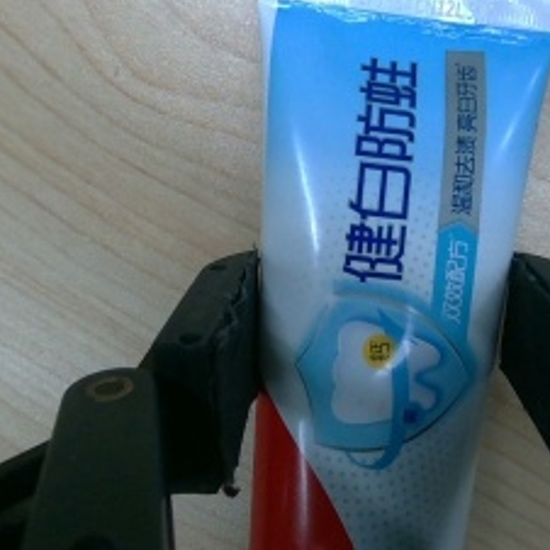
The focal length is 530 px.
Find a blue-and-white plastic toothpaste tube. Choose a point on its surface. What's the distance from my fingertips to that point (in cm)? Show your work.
Where the fingertips would meet: at (379, 288), depth ≈ 11.2 cm
Blue-and-white plastic toothpaste tube: at (407, 64), depth ≈ 9.8 cm
Forward = object depth - fingertip depth = 9.8 - 11.2 = -1.4 cm
Right of the fingertips ≈ 0.4 cm
Down from the fingertips ≈ -4.2 cm
Total distance = √(forward² + right² + down²) = √((-1.4)² + 0.4² + (-4.2)²) = 4.4 cm
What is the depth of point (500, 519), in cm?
11.6
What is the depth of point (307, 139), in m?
0.094
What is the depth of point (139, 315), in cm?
11.5
